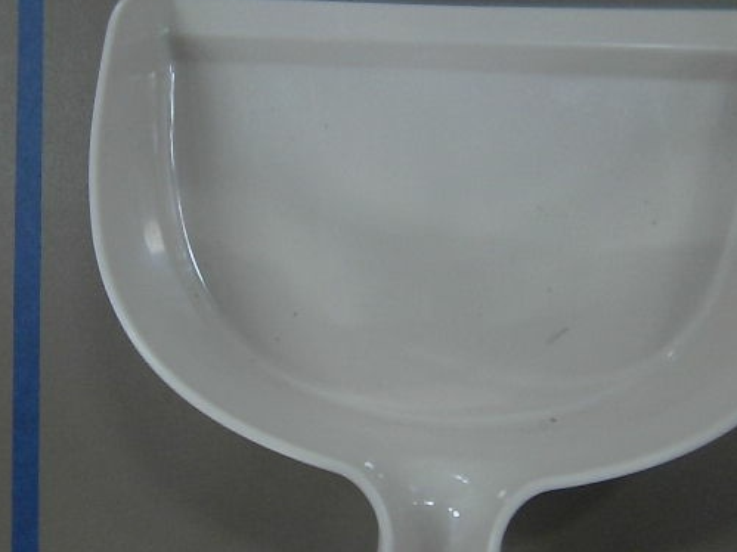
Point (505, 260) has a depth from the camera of 24 centimeters.
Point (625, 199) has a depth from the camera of 24 centimeters.
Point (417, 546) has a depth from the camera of 18 centimeters.
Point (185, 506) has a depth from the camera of 24 centimeters.
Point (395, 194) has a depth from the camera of 25 centimeters.
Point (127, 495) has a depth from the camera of 24 centimeters.
